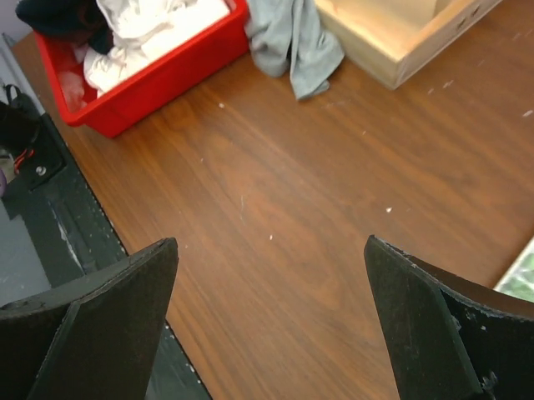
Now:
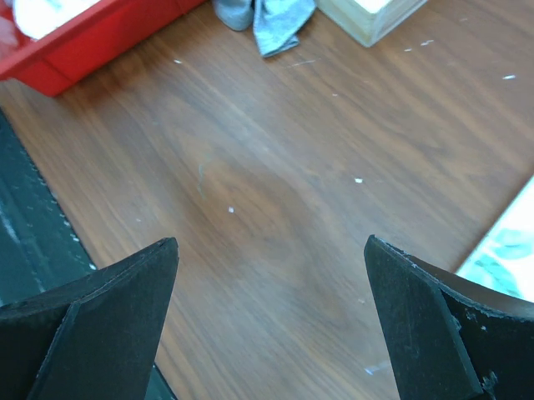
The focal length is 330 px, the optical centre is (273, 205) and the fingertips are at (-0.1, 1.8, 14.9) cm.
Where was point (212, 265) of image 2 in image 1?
[255, 288]
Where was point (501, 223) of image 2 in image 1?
[528, 249]
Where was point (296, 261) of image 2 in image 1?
[332, 284]
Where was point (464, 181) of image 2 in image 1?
[490, 209]
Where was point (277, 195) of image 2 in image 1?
[313, 223]
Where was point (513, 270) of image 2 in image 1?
out of view
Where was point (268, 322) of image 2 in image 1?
[307, 342]
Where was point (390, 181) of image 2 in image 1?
[419, 210]
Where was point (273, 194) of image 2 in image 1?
[309, 223]
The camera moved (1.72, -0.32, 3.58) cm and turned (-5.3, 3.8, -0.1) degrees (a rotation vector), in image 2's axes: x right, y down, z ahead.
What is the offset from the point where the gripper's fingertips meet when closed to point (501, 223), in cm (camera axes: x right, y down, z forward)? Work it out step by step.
Same point in image 1: (528, 249)
Lens distortion: small
Corrected for the turn = (528, 249) rotated by (5.3, -3.8, 0.1) degrees = (493, 217)
Parallax in x = 493 - 501 = -8 px, too small to triangulate
Depth ~ 30.4 cm
Right of the camera ~ 21.3 cm
Down from the camera ~ 1.7 cm
From the fingertips = (right, down, depth) - fingertips = (21.3, 1.7, 30.4) - (-0.1, 1.8, 14.9) = (21.4, -0.1, 15.5) cm
Between the fingers? no
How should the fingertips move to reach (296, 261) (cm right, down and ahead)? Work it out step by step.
Same point in image 1: (332, 284)
Lens distortion: small
Corrected for the turn = (332, 284) rotated by (5.3, -3.8, 0.1) degrees = (309, 252)
Parallax in x = 309 - 296 = 13 px
Pixels from centre = 309 - 273 = 36 px
Depth = (focal length * move right - pixels from centre * move ahead) / parallax = (330 * 1.72 - 36 * 3.58) / 13 = (567.6 - 128.88) / 13 = 438.72 / 13 = 33.7 cm
Right of the camera = (x - centre x) * depth / focal length = (296 - 273) * 33.7 / 330 = 2.3 cm
Down from the camera = (y - centre y) * depth / focal length = (261 - 205) * 33.7 / 330 = 5.7 cm
From the fingertips = (right, down, depth) - fingertips = (2.3, 5.7, 33.7) - (-0.1, 1.8, 14.9) = (2.4, 3.9, 18.8) cm
Between the fingers? no
